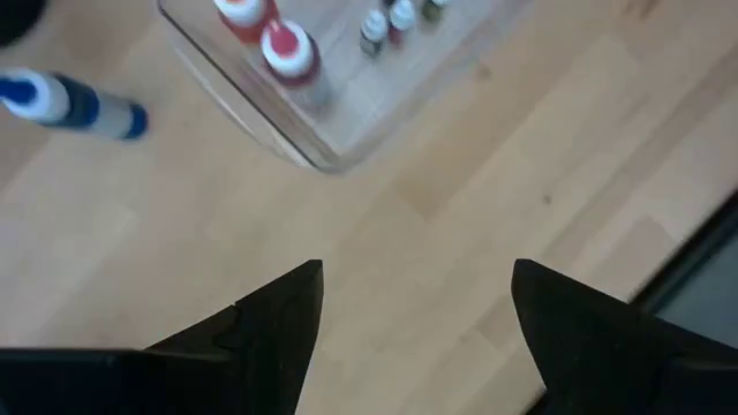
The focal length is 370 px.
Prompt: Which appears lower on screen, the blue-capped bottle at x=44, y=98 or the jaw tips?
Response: the jaw tips

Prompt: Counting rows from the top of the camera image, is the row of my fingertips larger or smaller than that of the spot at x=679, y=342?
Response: smaller

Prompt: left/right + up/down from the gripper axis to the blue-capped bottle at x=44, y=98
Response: left by 7.9 inches, then up by 1.7 inches

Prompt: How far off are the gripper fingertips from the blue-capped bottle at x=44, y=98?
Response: 9.5 inches

